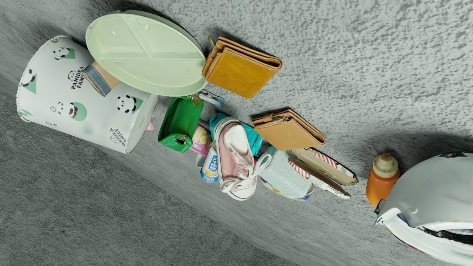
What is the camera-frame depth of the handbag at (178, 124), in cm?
78.9
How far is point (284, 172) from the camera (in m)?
0.76
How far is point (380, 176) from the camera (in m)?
0.60
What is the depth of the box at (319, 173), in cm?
74.6
